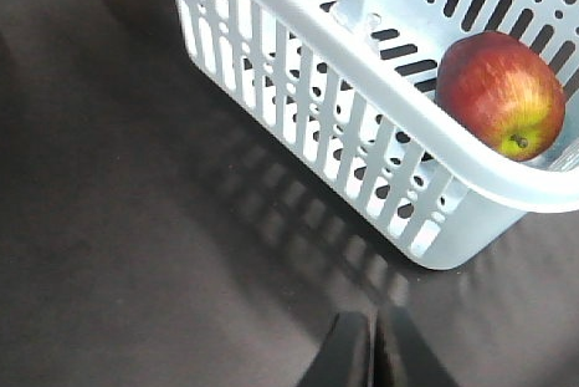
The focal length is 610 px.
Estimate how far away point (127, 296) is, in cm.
31.6
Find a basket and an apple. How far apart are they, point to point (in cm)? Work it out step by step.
Basket: at (326, 25), depth ≈ 23.4 cm
Apple: at (500, 90), depth ≈ 33.8 cm
Difference in the image plane ≈ 8.8 cm
Depth difference = 33.8 - 23.4 = 10.4 cm
Distance = √(difference in the image plane² + depth difference²) = √(8.8² + 10.4²) = 13.6 cm
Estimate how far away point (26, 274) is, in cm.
31.1
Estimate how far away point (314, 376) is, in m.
0.089
